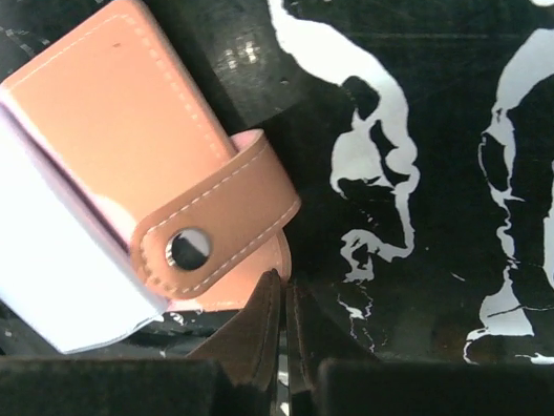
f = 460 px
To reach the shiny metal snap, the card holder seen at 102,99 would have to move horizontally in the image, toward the right.
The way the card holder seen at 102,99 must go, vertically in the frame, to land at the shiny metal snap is down.
